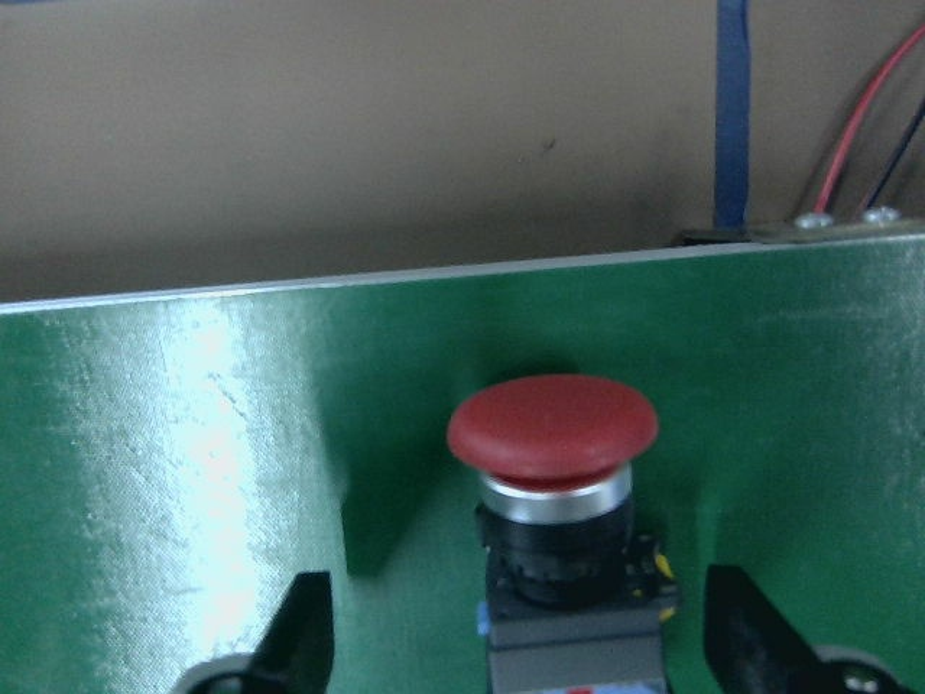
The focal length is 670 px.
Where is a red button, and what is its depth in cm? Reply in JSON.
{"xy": [557, 433], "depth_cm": 12.7}
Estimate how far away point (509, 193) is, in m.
0.207
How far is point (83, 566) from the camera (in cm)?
15.8
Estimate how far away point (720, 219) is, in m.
0.207
